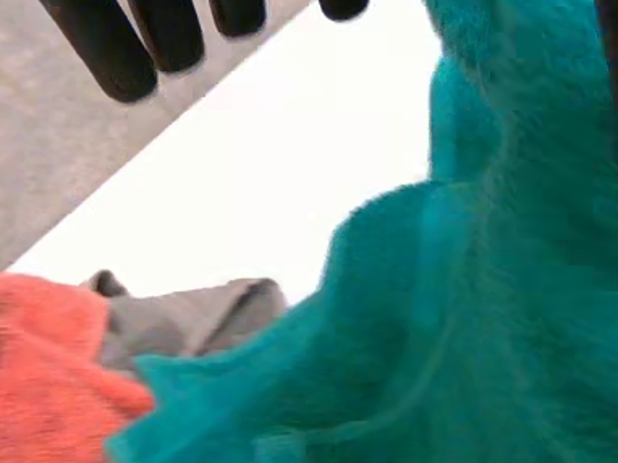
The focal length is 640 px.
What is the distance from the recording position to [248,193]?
518 millimetres

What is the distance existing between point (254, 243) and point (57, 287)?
16.8 centimetres

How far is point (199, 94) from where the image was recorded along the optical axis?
695 millimetres

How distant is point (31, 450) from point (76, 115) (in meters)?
0.47

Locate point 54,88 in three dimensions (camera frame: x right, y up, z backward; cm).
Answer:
(-24.7, 14.0, -61.8)

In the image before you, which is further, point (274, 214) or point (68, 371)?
point (274, 214)

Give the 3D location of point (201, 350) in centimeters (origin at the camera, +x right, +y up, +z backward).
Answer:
(-5.4, -6.0, -32.8)

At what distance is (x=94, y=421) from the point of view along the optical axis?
24.8cm

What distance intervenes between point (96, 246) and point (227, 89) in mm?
218

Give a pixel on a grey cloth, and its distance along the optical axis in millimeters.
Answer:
(191, 314), 347 millimeters

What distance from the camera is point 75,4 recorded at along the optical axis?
0.12 metres

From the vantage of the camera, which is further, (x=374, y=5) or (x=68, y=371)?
(x=374, y=5)

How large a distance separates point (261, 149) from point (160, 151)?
0.14 meters

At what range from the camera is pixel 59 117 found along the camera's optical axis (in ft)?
2.06

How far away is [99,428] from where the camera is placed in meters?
0.25

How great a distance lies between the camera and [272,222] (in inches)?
18.95

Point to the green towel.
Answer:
[546, 366]

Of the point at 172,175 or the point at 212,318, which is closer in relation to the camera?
the point at 212,318

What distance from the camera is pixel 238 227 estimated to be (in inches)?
19.51
